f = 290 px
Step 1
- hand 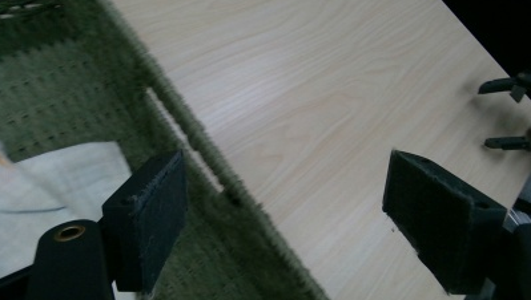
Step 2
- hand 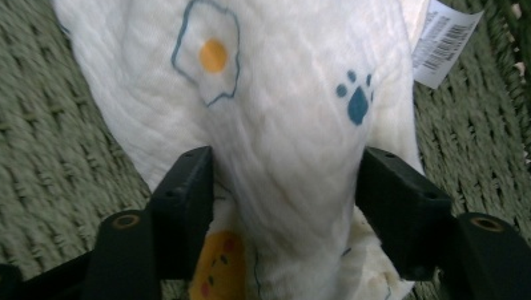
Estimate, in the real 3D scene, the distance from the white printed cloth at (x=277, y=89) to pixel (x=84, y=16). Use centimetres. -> 7.0 cm
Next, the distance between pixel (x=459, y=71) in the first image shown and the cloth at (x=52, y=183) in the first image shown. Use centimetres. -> 53.2 cm
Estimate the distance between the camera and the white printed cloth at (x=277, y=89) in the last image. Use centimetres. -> 7.7 cm
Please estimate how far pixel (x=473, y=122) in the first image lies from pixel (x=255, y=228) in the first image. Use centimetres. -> 41.5 cm
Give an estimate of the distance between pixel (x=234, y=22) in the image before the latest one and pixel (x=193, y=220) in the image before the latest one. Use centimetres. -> 22.5 cm
